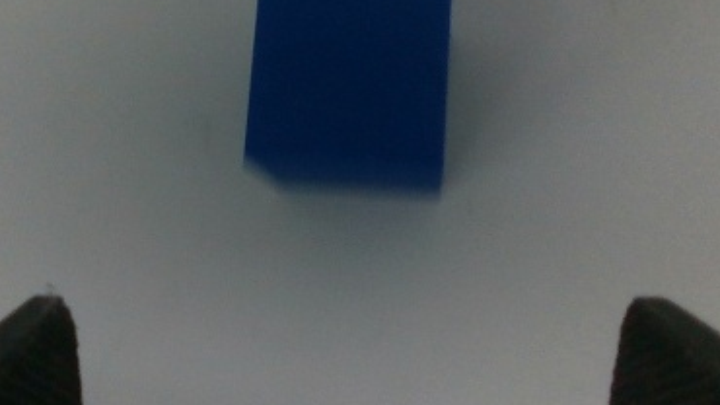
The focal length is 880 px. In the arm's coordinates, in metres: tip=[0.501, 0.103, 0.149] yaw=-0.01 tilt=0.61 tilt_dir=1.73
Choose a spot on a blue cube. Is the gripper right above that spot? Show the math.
Blue cube: at (353, 76)
Where the gripper would land: (374, 368)
Offset right in the picture ≈ -0.002 m
Offset up in the picture ≈ 0.070 m
Picture right, in the arm's axes = (cos(yaw), sin(yaw)) = (cos(-0.01), sin(-0.01)) = (1.000, -0.010)
Picture up, in the arm's axes = (-sin(yaw), cos(yaw)) = (0.010, 1.000)
Move = offset right × picture right + offset up × picture up = -0.002 × (1.000, -0.010) + 0.070 × (0.010, 1.000) = (-0.001, 0.070) m
Goal = tip + move = (0.501, 0.103) + (-0.001, 0.070) = (0.500, 0.173) m
Distance to move = √((-0.001)² + 0.070²) = 0.070 m
Lined up (within 0.02 m)? 0.070 ≥ 0.02, so no
